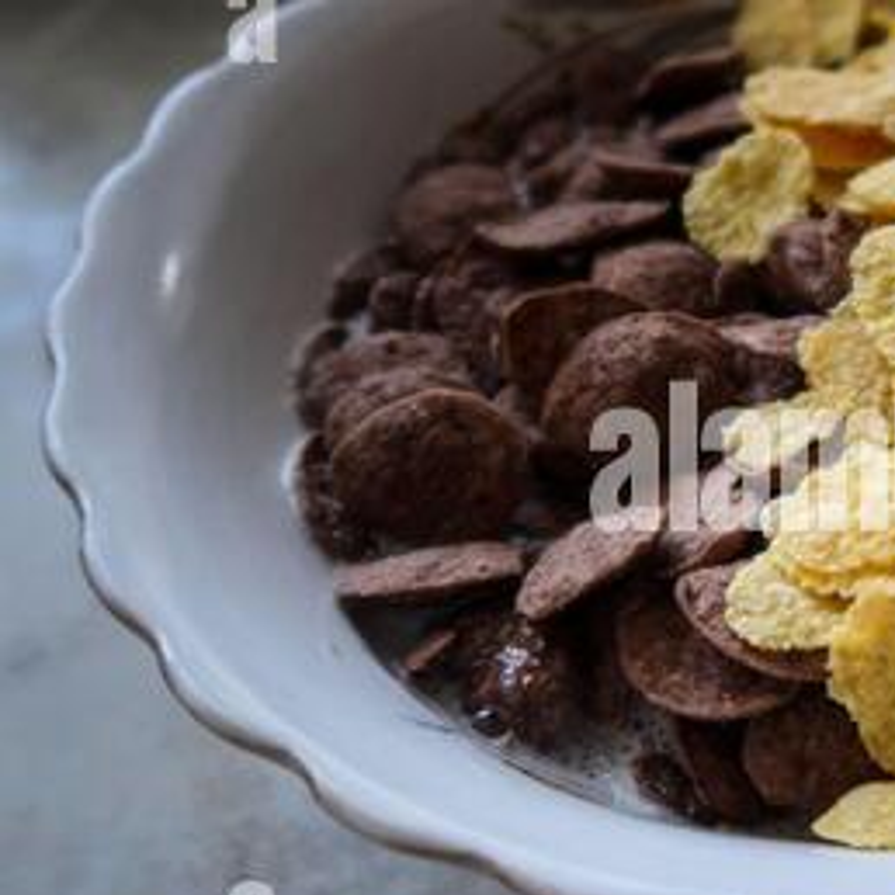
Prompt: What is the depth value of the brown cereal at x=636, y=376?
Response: Around 29.1cm.

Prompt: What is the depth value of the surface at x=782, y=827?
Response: Around 27.5cm.

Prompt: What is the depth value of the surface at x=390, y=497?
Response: Around 29.3cm.

